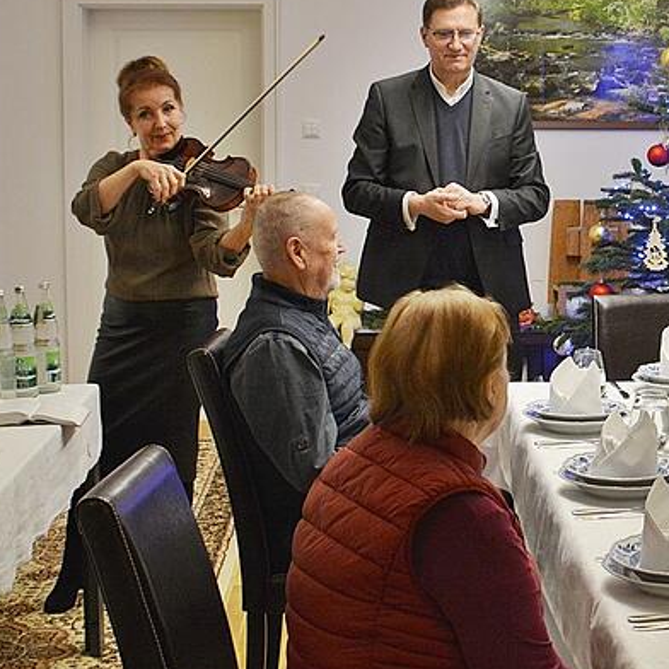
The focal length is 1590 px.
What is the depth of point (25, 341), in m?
3.49
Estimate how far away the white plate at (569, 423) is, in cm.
336.1
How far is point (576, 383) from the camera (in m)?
3.44
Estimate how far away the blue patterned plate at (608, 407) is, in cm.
343.6
